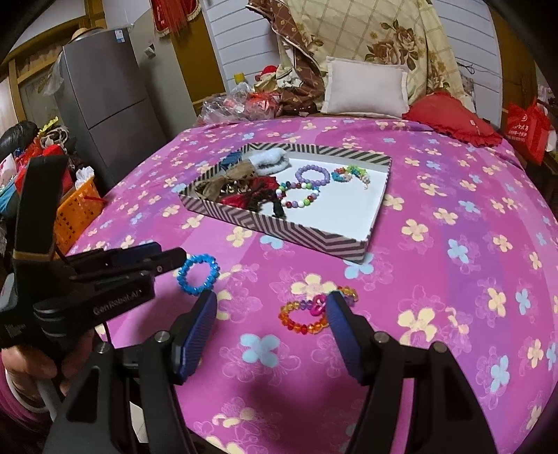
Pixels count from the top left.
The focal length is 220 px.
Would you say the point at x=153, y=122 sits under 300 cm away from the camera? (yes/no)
Yes
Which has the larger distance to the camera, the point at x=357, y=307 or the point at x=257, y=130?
The point at x=257, y=130
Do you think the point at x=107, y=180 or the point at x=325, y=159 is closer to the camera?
The point at x=325, y=159
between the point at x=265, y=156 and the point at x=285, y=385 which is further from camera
The point at x=265, y=156
